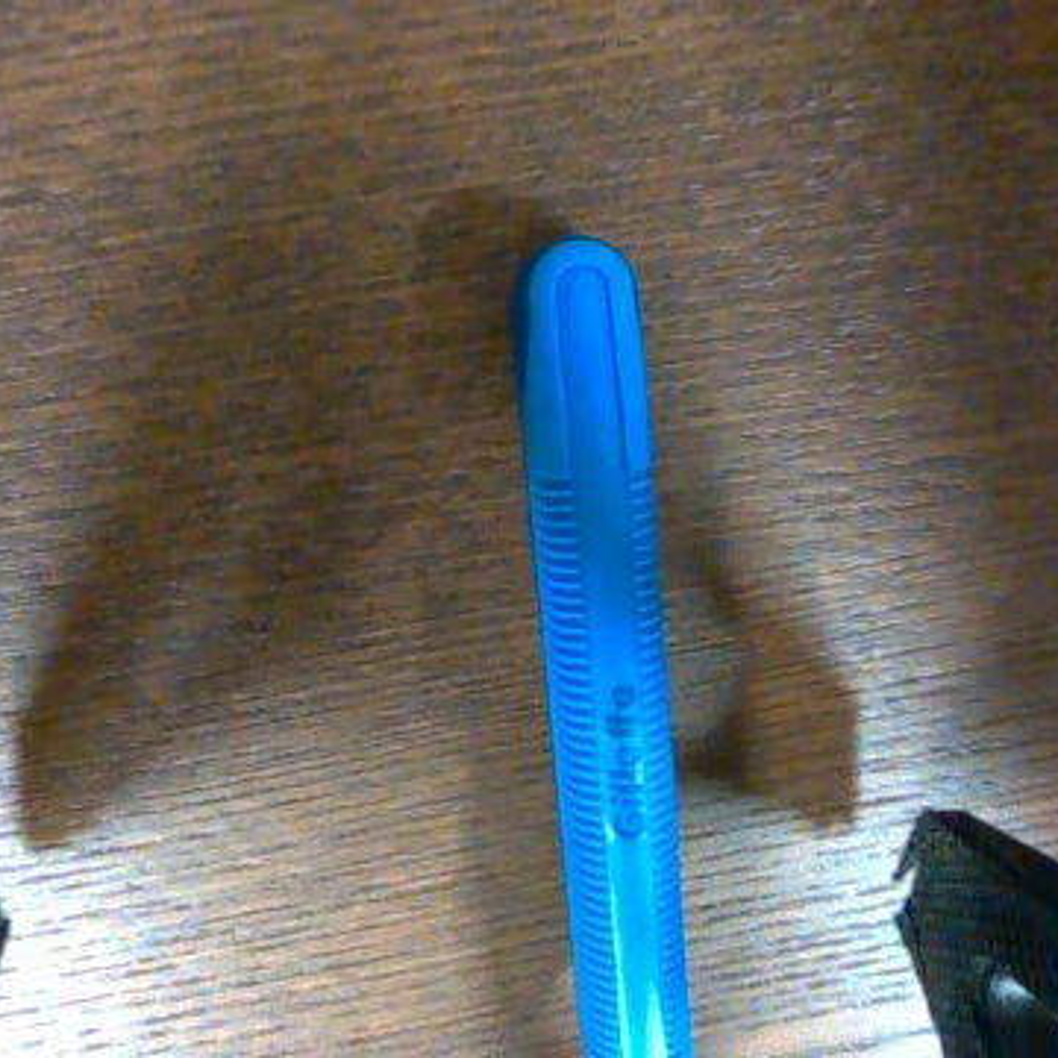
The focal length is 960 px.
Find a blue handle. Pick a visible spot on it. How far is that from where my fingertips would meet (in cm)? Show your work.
Where the fingertips would meet: pixel (451, 867), depth ≈ 9.5 cm
Blue handle: pixel (595, 648), depth ≈ 8.4 cm
Forward = object depth − fingertip depth = 8.4 − 9.5 = -1.1 cm
Right of the fingertips ≈ 1.3 cm
Down from the fingertips ≈ -2.3 cm
Straight-line distance = √(forward² + right² + down²) = √((-1.1)² + 1.3² + (-2.3)²) = 2.9 cm
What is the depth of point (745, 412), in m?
0.093
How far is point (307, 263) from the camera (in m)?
0.088
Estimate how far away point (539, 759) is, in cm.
10.3
